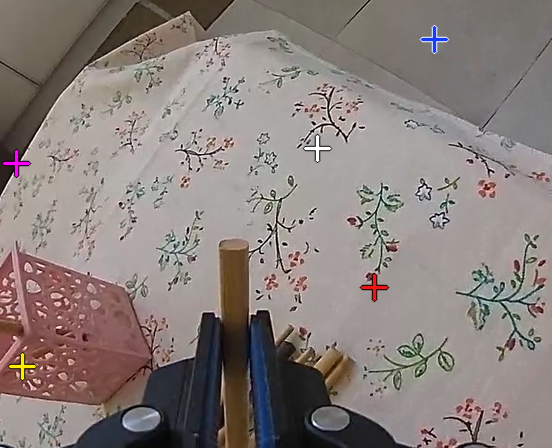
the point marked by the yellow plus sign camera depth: 24 centimetres
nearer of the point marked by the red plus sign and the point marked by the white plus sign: The point marked by the red plus sign
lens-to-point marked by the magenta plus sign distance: 102 centimetres
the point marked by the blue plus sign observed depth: 59 centimetres
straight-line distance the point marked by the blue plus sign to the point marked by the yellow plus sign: 61 centimetres
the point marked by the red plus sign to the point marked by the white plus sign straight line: 10 centimetres
